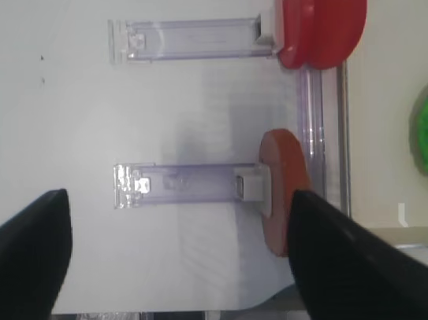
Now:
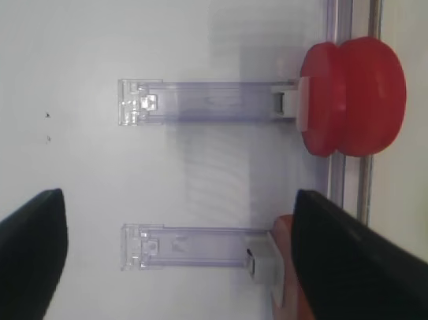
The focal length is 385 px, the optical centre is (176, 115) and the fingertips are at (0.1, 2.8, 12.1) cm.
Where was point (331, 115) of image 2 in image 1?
[302, 19]
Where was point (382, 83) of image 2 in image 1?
out of view
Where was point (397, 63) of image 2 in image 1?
out of view
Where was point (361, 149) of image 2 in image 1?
[330, 58]
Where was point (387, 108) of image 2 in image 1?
[350, 9]
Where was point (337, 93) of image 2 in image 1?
[306, 0]
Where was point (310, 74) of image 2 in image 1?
out of view
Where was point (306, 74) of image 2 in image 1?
out of view
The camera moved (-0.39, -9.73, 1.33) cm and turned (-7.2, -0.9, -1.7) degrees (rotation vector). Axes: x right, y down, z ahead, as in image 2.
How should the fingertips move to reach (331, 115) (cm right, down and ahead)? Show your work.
Same point in image 1: (302, 19)
Lens distortion: small
Corrected for the turn = (302, 19) rotated by (7.2, 0.9, 1.7) degrees = (318, -31)
Parallax in y = -31 - 115 = -146 px
Pixels from centre = -31 - 115 = -146 px
Depth = (focal length * move down - pixels from centre * move ahead) / parallax = (385 * (-9.73) - (-146) * 1.33) / (-146) = (-3746.05 - (-194.18)) / (-146) = -3551.87 / (-146) = 24.3 cm
Right of the camera = (x - centre x) * depth / focal length = (331 - 176) * 24.3 / 385 = 9.8 cm
Down from the camera = (y - centre y) * depth / focal length = (115 - 115) * 24.3 / 385 = 0.0 cm
Offset = (right, down, depth) - fingertips = (9.8, 0.0, 24.3) - (0.1, 2.8, 12.1) = (9.7, -2.8, 12.2) cm
Between the fingers? no
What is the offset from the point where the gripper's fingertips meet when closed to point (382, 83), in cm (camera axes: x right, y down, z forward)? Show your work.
Same point in image 1: out of view, so can't triangulate
Depth ~ 24.1 cm
Right of the camera ~ 12.7 cm
Down from the camera ~ -2.0 cm
Offset = (right, down, depth) - fingertips = (12.7, -2.0, 24.1) - (0.1, 2.8, 12.1) = (12.6, -4.8, 12.0) cm
Between the fingers? no
